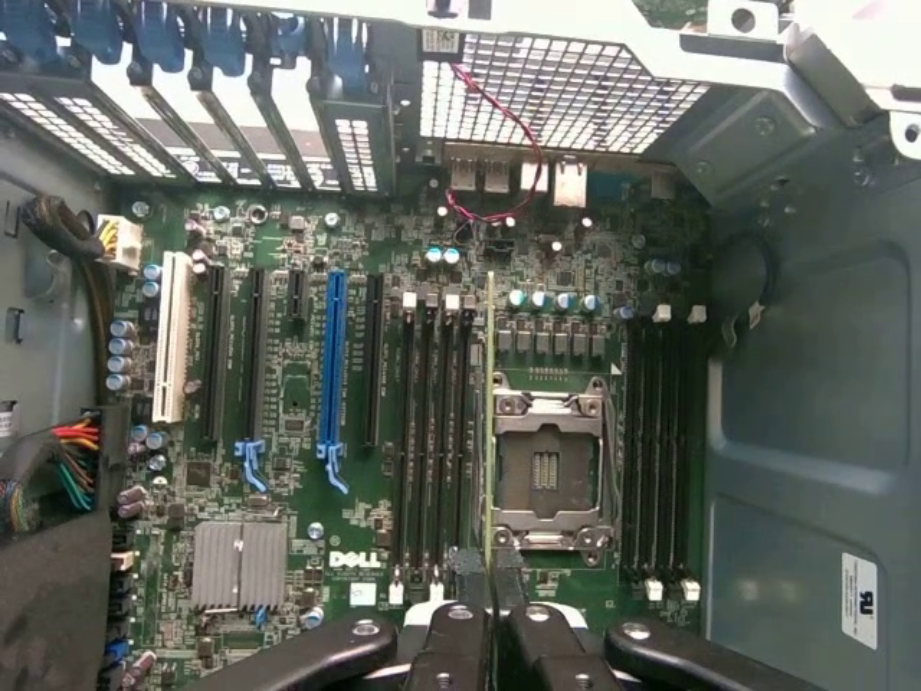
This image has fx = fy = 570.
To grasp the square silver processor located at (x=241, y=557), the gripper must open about 4.6 cm.
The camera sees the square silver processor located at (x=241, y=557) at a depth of 29.0 cm.
